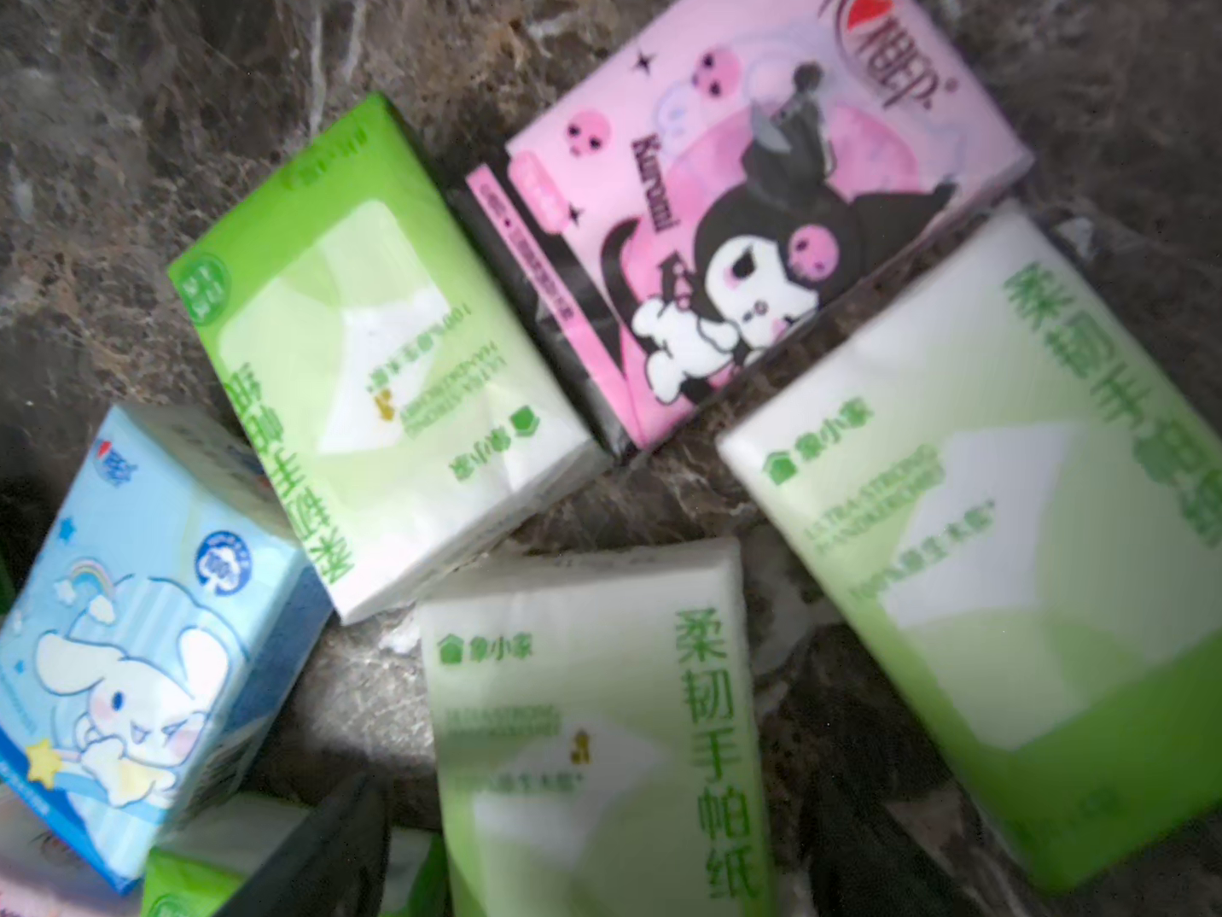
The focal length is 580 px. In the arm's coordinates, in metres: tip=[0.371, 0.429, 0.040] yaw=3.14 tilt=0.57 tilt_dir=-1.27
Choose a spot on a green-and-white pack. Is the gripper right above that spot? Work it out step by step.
Green-and-white pack: pixel (594, 724)
Spot straight below the gripper: (593, 797)
Offset right in the image ≈ 0.002 m
Offset up in the image ≈ 0.013 m
Image right, in the arm's axes = (cos(yaw), sin(yaw)) = (cos(3.14), sin(3.14)) = (-1.000, 0.002)
Image up, in the arm's axes = (-sin(yaw), cos(yaw)) = (-0.002, -1.000)
Move = offset right × image right + offset up × image up = 0.002 × (-1.000, 0.002) + 0.013 × (-0.002, -1.000) = (-0.002, -0.013) m
New position = tip + move = (0.371, 0.429) + (-0.002, -0.013) = (0.369, 0.416) m
Distance to move = √((-0.002)² + (-0.013)²) = 0.013 m
Lined up (within 0.02 m)? 0.013 < 0.02, so yes
